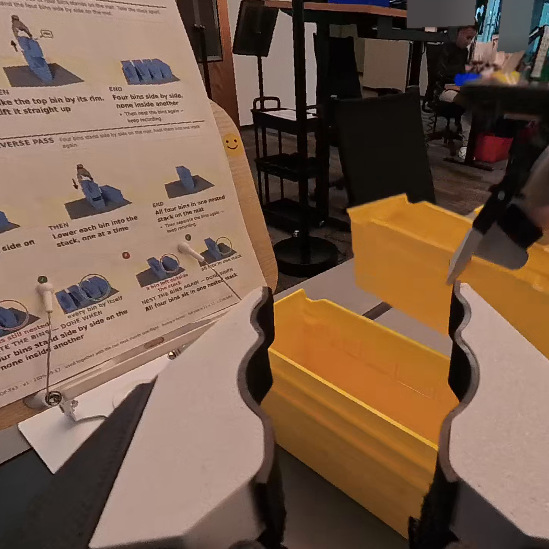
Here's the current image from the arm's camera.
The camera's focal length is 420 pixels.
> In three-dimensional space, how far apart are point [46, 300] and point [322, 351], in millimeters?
266 millimeters
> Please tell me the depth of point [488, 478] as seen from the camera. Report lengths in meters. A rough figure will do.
0.06 meters
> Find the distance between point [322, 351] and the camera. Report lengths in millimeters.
491 millimeters
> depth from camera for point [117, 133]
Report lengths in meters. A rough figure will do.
0.43 meters
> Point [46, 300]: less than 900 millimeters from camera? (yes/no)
yes
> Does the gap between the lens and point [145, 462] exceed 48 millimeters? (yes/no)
yes
